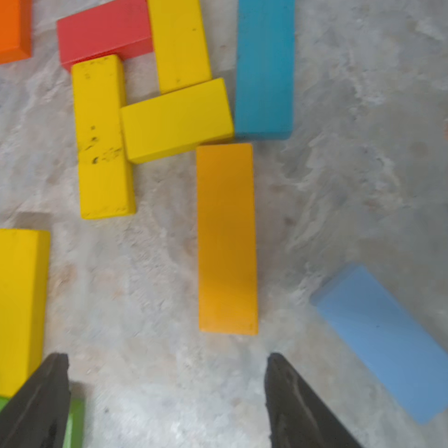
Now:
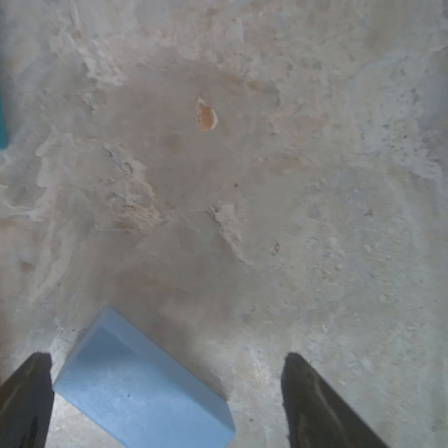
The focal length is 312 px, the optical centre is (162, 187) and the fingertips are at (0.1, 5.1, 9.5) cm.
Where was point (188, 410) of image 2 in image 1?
[434, 357]
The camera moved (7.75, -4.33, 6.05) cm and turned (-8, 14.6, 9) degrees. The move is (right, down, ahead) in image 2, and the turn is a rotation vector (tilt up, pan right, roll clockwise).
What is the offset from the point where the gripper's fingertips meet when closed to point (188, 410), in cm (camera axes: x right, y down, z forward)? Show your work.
Same point in image 1: (434, 357)
Lens distortion: small
Without the rotation = (434, 357) rotated by (8, -14.6, -9) degrees = (323, 253)
Shift in y = 253 − 410 = -157 px
Pixels from centre = 253 − 187 = 66 px
Depth = (focal length × move down − pixels from centre × move ahead) ÷ shift = (312 × (-4.33) − 66 × 6.05) ÷ (-157) = (-1350.96 − 399.3) ÷ (-157) = -1750.26 ÷ (-157) = 11.1 cm
Right of the camera ≈ 0.9 cm
Down from the camera ≈ 7.4 cm
Offset = (right, down, depth) − fingertips = (0.9, 7.4, 11.1) − (0.1, 5.1, 9.5) = (0.8, 2.3, 1.6) cm
Would the fingertips close on that exact spot? no
